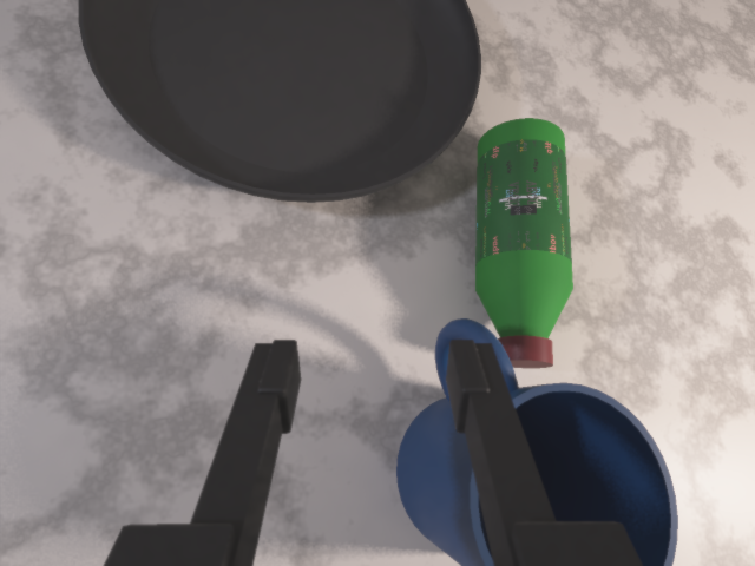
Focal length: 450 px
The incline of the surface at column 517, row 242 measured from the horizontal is 35°.
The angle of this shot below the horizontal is 69°.
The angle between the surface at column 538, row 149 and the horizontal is 7°.
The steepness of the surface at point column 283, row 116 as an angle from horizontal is 0°.
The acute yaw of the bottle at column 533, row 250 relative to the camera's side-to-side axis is 85°.
